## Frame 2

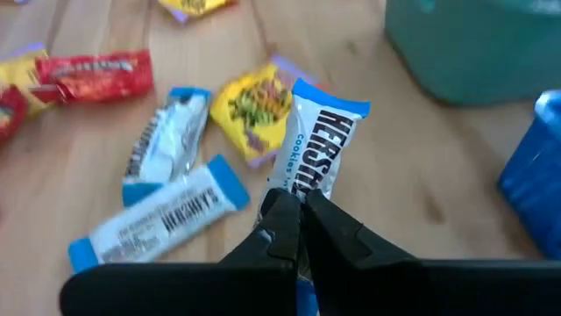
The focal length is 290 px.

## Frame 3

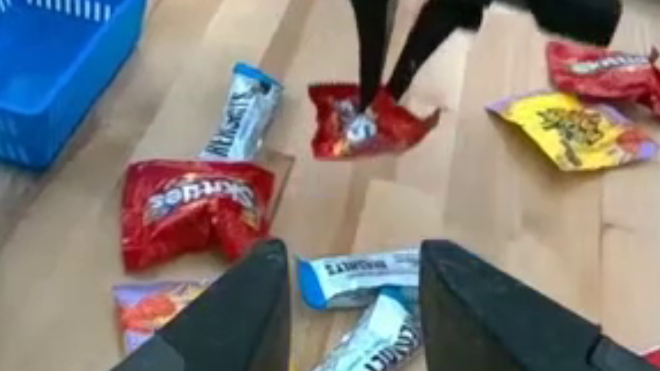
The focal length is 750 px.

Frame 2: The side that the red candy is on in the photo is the left.
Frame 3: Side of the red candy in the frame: left.
